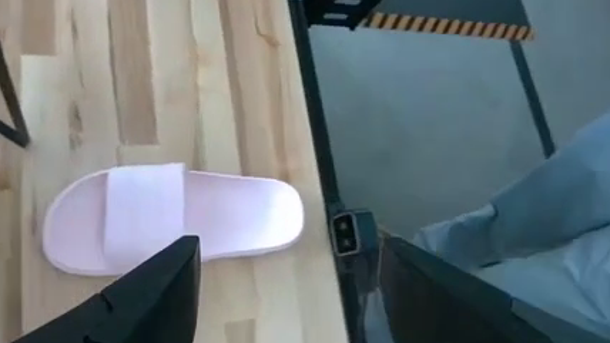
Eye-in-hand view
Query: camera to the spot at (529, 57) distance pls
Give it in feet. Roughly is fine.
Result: 8
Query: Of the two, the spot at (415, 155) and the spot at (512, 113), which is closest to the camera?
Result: spot at (415, 155)
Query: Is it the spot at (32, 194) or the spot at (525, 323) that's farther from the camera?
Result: spot at (32, 194)
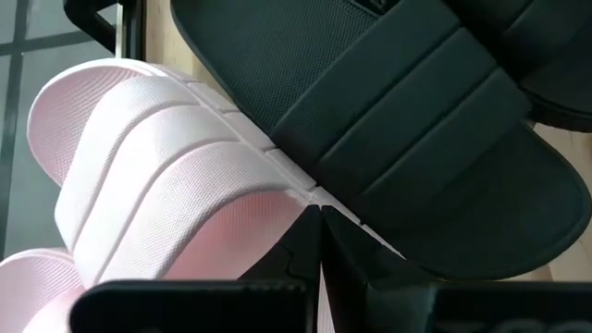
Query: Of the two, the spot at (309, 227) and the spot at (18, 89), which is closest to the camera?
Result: spot at (309, 227)
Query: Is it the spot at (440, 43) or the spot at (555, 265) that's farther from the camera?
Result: spot at (555, 265)
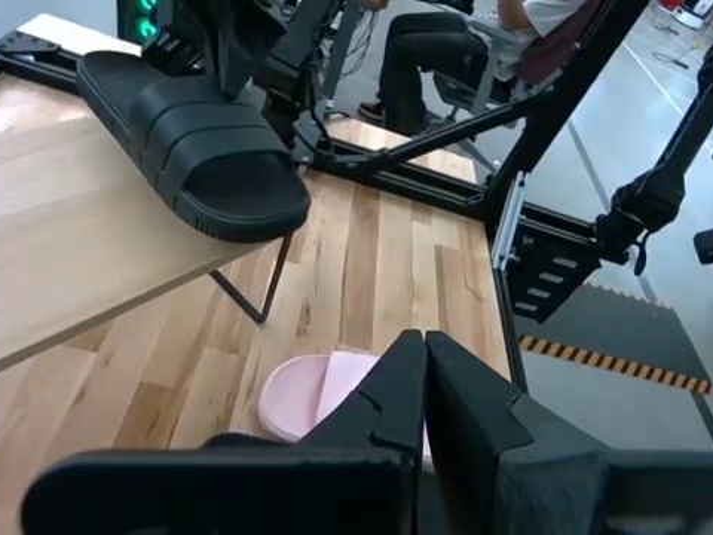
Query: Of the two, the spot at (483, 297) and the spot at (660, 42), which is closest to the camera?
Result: spot at (483, 297)
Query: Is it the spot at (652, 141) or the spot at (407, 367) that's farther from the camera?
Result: spot at (652, 141)
